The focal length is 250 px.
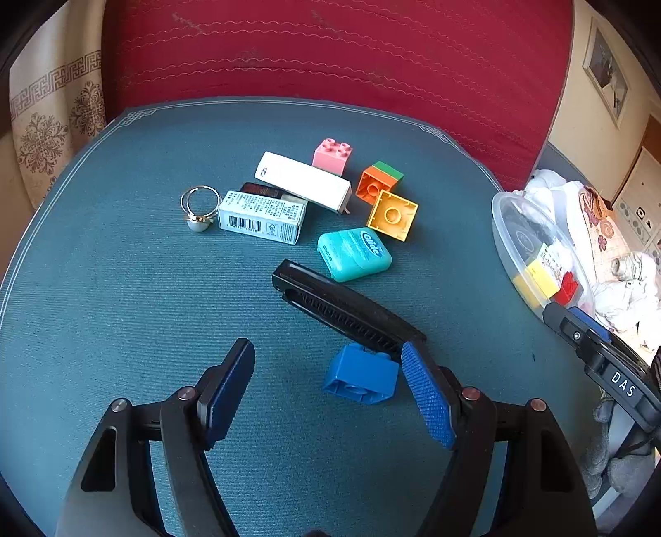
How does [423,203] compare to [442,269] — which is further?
[423,203]

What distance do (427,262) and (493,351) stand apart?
0.332 ft

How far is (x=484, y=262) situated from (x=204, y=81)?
25.12 inches

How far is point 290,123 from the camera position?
34.9cm

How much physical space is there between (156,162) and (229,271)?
0.656ft

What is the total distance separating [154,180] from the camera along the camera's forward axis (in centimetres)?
21.4

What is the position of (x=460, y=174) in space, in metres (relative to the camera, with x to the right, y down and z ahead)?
(0.235, -0.178, 0.374)

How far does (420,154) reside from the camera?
1.243ft

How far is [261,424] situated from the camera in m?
0.118

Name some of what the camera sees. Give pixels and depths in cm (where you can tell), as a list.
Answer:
- yellow brick (393, 215): 19.1 cm
- pink brick (333, 156): 22.3 cm
- blue brick (360, 374): 11.8 cm
- black comb (343, 308): 14.4 cm
- patterned curtain (50, 124)
- ring (199, 209)

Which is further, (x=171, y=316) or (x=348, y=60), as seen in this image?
(x=348, y=60)

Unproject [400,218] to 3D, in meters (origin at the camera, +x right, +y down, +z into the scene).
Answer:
(0.059, -0.045, 0.191)

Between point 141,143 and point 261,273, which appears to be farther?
point 141,143

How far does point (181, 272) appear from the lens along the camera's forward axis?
0.161 metres

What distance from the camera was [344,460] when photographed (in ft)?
0.376

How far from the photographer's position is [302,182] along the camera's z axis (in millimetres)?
189

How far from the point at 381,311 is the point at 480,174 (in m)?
0.433

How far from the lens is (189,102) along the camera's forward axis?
376mm
